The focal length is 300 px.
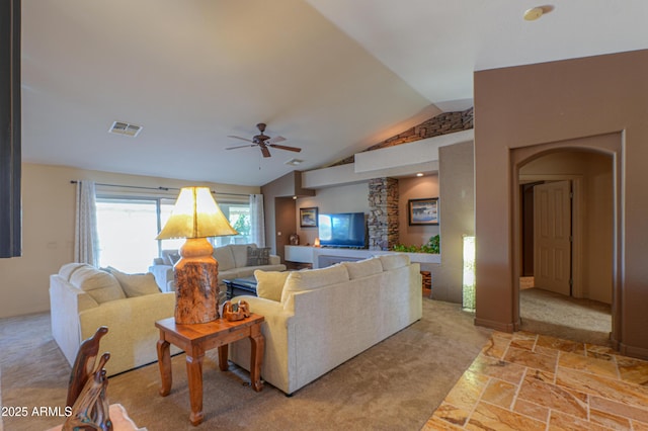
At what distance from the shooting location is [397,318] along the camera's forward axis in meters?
3.66

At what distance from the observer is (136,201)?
242 inches

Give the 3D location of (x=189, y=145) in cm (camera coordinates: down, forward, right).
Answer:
(-122, 529, -233)

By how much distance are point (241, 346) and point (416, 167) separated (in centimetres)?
444

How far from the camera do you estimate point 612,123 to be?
10.2 feet

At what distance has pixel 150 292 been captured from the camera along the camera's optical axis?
3.23 m

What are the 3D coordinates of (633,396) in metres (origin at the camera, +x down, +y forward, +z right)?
(1.40, 2.35, 2.39)

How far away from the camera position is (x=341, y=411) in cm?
222

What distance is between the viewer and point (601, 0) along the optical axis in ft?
8.36

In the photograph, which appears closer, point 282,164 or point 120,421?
point 120,421

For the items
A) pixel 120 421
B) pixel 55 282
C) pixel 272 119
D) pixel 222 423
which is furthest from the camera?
pixel 272 119

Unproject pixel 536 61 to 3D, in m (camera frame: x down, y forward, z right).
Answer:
(-1.75, 3.45, 2.40)

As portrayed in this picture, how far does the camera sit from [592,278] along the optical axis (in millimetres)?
4840

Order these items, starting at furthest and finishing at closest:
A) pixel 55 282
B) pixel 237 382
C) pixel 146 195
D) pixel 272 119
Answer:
pixel 146 195
pixel 272 119
pixel 55 282
pixel 237 382

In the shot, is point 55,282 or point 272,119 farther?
point 272,119

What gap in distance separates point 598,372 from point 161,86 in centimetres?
539

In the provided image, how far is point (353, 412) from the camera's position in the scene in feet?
7.23

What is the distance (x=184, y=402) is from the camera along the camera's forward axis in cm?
236

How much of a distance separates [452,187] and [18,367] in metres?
5.84

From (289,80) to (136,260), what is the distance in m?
4.70

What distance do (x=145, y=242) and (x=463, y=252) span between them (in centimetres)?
603

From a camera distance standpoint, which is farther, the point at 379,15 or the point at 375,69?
the point at 375,69

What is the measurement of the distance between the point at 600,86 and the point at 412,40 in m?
2.00
